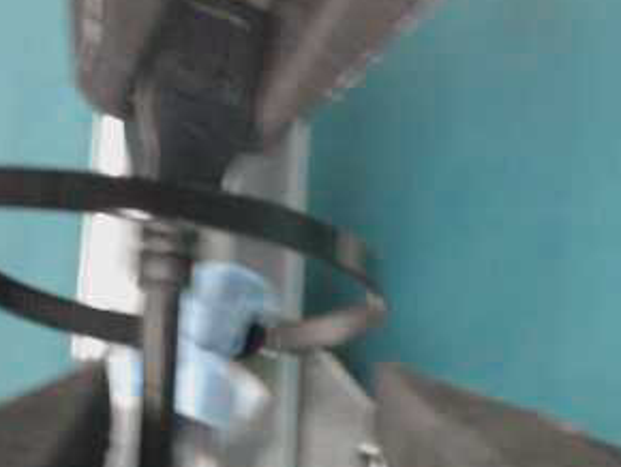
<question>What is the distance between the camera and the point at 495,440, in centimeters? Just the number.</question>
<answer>11.3</answer>
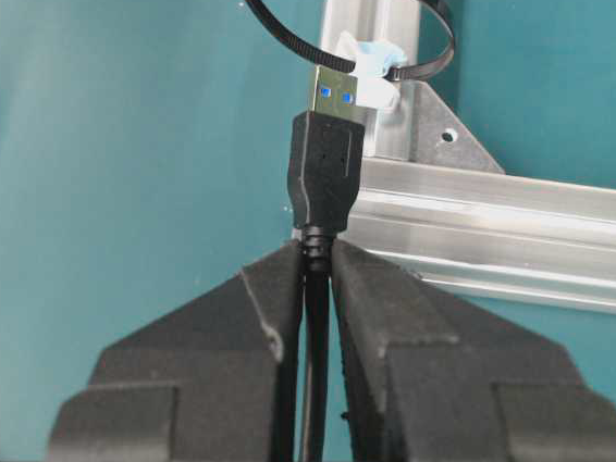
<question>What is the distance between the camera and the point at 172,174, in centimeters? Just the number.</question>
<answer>22.7</answer>
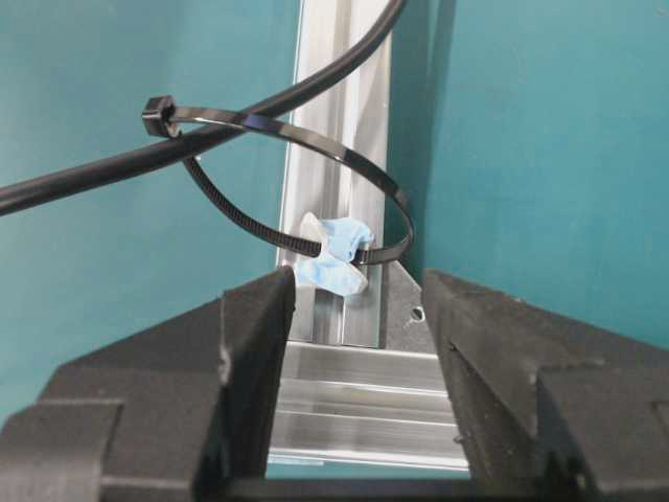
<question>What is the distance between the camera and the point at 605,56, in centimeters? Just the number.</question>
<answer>26.8</answer>
